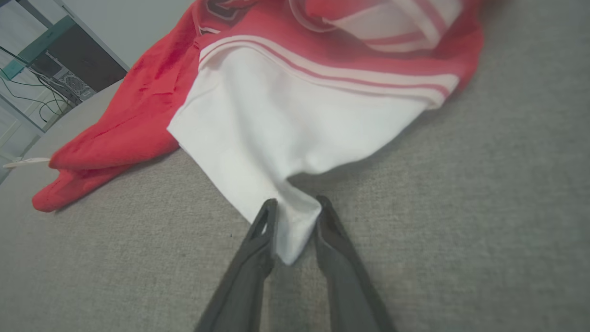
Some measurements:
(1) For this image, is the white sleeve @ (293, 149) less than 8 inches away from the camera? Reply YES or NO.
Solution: YES.
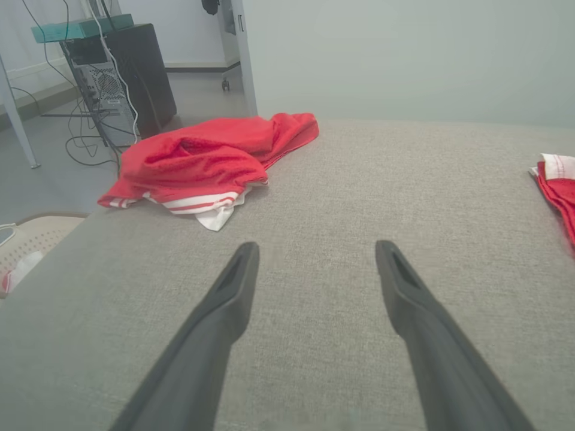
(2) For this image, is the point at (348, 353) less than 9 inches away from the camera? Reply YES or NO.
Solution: YES.
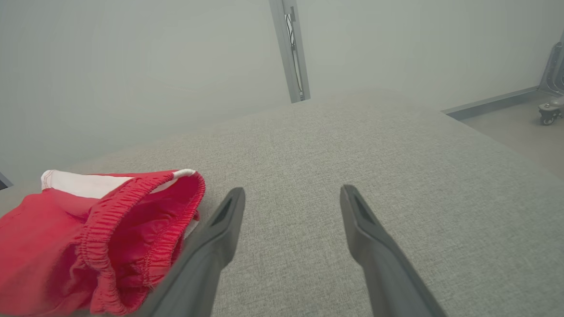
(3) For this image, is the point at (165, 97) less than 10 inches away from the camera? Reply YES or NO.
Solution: NO.
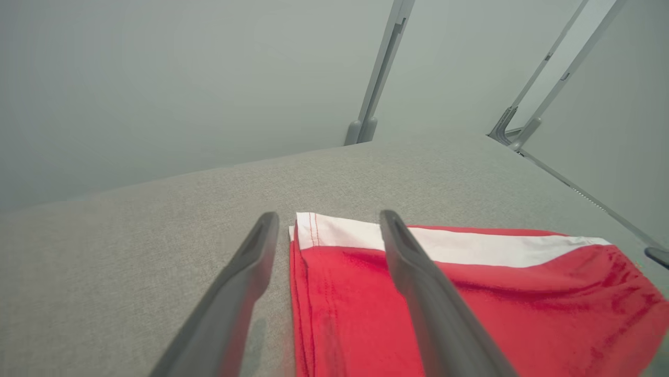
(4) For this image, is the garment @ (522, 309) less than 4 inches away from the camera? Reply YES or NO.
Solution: NO.
